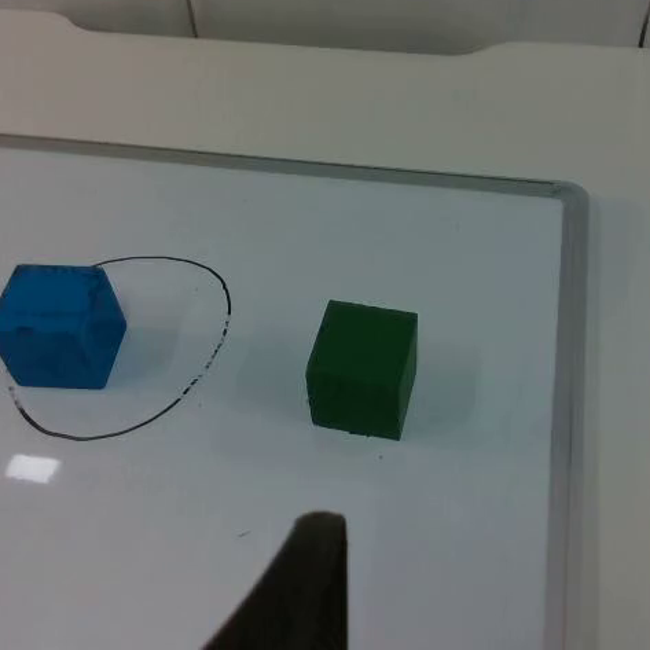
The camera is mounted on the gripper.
Query: Planning a pinch grasp on the green cube near column 364, row 368: how wide is it?
Result: 5.6 centimeters
Query: Give me the depth of the blue cube near column 59, row 325.
Result: 43.0 centimeters
Query: How far does the camera sit from the green cube near column 364, row 368?
Result: 40.5 centimeters
